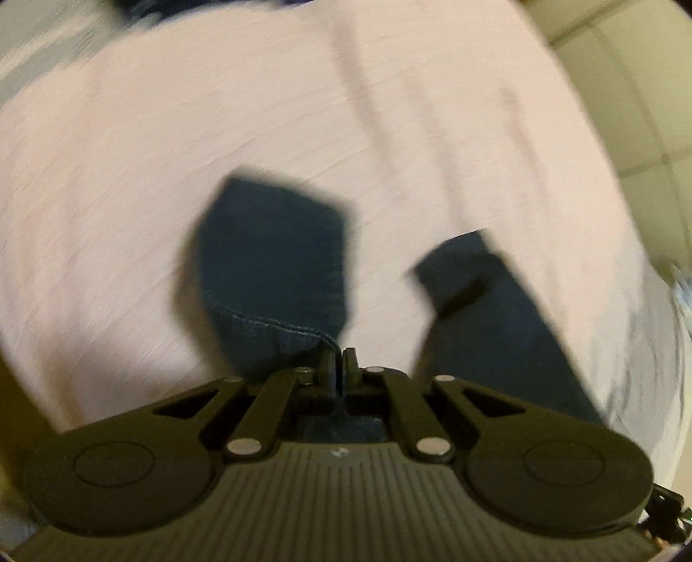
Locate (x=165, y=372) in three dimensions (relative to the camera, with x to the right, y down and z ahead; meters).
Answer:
(-0.143, 0.064, 0.236)

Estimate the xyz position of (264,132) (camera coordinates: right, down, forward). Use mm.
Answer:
(-77, -162, 296)

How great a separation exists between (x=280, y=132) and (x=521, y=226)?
0.37 metres

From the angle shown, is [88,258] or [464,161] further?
[464,161]

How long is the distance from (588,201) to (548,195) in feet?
0.63

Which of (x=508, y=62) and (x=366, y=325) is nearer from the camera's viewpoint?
(x=366, y=325)

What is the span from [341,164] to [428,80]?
232mm

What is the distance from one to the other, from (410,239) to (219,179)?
20.8cm

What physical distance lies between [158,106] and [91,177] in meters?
0.10

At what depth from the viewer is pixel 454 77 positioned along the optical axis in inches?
16.60

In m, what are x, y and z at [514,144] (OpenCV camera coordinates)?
(0.296, -0.254, 0.458)

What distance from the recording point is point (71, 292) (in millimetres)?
208

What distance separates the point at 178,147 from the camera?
258 millimetres

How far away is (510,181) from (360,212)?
0.28 m

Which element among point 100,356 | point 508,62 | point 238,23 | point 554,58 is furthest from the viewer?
point 554,58

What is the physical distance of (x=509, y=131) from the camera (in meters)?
0.46

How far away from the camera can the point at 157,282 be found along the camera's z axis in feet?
0.79

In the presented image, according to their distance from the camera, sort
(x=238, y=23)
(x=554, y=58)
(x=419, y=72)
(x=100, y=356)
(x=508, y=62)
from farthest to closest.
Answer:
(x=554, y=58) → (x=508, y=62) → (x=419, y=72) → (x=238, y=23) → (x=100, y=356)

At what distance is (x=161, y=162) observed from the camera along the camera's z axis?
25.0cm

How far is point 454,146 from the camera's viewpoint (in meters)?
0.40

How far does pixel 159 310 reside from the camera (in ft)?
0.79

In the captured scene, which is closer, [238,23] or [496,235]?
[238,23]

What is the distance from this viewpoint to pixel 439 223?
0.37m
